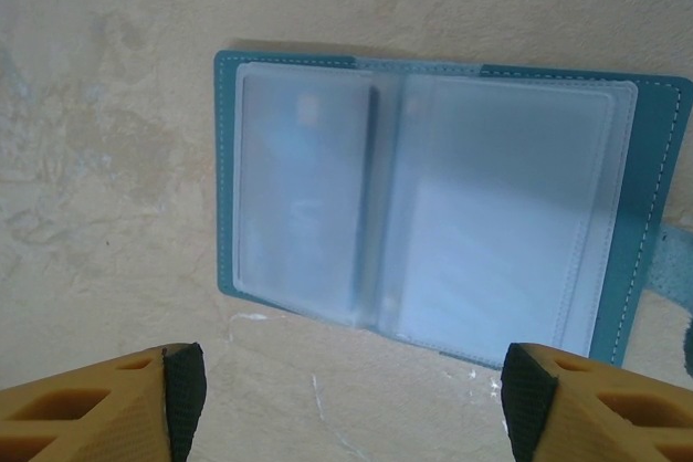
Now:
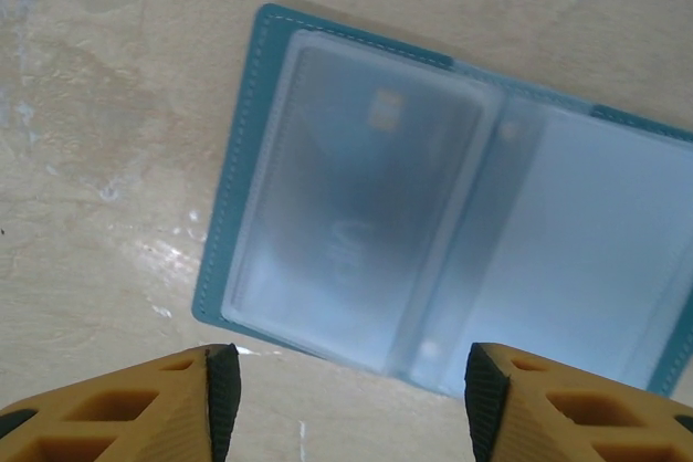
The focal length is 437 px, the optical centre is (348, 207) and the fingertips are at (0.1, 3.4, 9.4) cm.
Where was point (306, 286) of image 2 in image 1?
[284, 258]
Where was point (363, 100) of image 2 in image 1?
[292, 106]
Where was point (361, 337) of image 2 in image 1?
[328, 295]
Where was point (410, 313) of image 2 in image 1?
[364, 272]
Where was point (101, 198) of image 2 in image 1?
[155, 211]
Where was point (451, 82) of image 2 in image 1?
[352, 77]
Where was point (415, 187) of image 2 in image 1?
[342, 166]
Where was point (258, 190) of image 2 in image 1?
[238, 189]
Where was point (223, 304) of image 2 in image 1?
[234, 279]
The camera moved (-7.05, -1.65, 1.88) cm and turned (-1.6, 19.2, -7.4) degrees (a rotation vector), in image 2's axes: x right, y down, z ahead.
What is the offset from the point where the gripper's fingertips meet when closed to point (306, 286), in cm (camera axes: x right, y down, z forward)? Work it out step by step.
Match in image 1: (284, 258)
Lens distortion: small
With the camera's turn undone = (284, 258) rotated by (1.6, -19.2, 7.4) degrees = (115, 231)
Shift in x = 115 - 306 = -191 px
Pixels from centre = 115 - 348 = -233 px
Depth = (focal length × move right - pixels from centre × move ahead) / shift = (437 × (-7.05) - (-233) × 1.88) / (-191) = (-3080.85 - (-438.04)) / (-191) = -2642.81 / (-191) = 13.8 cm
Right of the camera = (x - centre x) × depth / focal length = (306 - 348) × 13.8 / 437 = -1.3 cm
Down from the camera = (y - centre y) × depth / focal length = (286 - 207) × 13.8 / 437 = 2.5 cm
From the fingertips = (right, down, depth) - fingertips = (-1.3, 2.5, 13.8) - (0.1, 3.4, 9.4) = (-1.4, -0.9, 4.4) cm
Would the fingertips close on that exact spot? no
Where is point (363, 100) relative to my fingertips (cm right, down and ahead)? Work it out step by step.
Match in image 1: (292, 106)
Lens distortion: small
With the camera's turn undone = (292, 106) rotated by (1.6, -19.2, 7.4) degrees = (146, 65)
Shift in x = 146 - 363 = -217 px
Pixels from centre = 146 - 348 = -202 px
Depth = (focal length × move right - pixels from centre × move ahead) / shift = (437 × (-7.05) - (-202) × 1.88) / (-217) = (-3080.85 - (-379.76)) / (-217) = -2701.09 / (-217) = 12.4 cm
Right of the camera = (x - centre x) × depth / focal length = (363 - 348) × 12.4 / 437 = 0.4 cm
Down from the camera = (y - centre y) × depth / focal length = (100 - 207) × 12.4 / 437 = -3.0 cm
From the fingertips = (right, down, depth) - fingertips = (0.4, -3.0, 12.4) - (0.1, 3.4, 9.4) = (0.3, -6.4, 3.0) cm
Would the fingertips close on that exact spot? no
